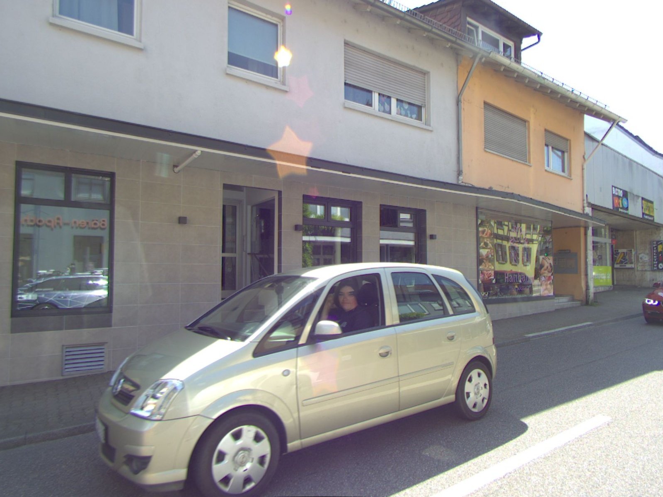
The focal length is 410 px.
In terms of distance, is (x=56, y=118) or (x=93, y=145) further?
(x=93, y=145)

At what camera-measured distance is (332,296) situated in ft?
11.2

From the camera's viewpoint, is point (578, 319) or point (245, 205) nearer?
point (245, 205)

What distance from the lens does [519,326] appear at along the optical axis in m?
9.94

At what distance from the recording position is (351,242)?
8593 millimetres

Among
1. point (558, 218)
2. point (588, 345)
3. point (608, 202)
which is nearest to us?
point (588, 345)

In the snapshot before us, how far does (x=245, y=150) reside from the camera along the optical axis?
5.79 m

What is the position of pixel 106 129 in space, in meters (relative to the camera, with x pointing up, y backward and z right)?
(1.36, -4.81, -2.69)

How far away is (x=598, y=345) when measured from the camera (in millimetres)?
7910

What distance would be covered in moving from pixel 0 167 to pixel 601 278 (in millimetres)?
23379

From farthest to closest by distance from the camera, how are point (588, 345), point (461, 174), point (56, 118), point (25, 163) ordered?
point (461, 174)
point (588, 345)
point (25, 163)
point (56, 118)

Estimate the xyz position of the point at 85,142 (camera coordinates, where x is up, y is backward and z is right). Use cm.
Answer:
(143, -564, -344)

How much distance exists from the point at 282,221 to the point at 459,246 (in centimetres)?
500

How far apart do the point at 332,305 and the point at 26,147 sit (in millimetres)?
4827

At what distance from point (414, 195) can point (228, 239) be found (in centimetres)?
457

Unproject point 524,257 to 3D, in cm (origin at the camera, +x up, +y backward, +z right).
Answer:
(-34, -1525, 713)

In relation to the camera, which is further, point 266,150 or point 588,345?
point 588,345

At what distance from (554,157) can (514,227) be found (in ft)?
10.9

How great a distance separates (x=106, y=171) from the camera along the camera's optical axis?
19.6 feet

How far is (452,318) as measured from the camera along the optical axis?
13.7 ft

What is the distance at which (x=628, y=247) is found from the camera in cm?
2347

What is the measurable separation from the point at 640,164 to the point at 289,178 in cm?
2528

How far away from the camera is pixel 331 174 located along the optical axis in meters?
7.88
